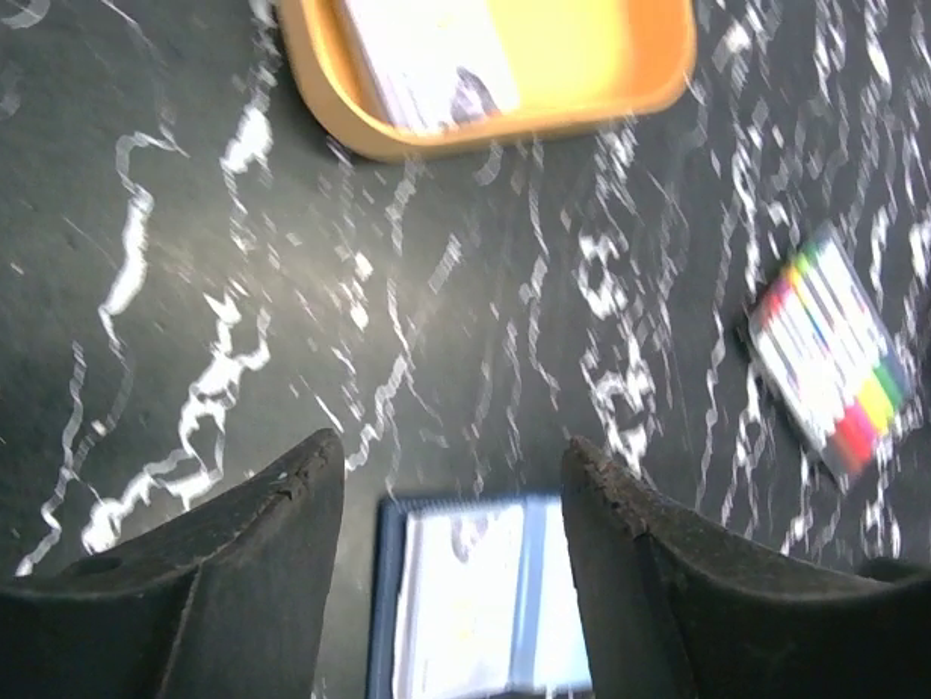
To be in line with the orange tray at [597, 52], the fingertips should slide 73 mm right.
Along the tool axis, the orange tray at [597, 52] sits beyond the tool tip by 257 mm.
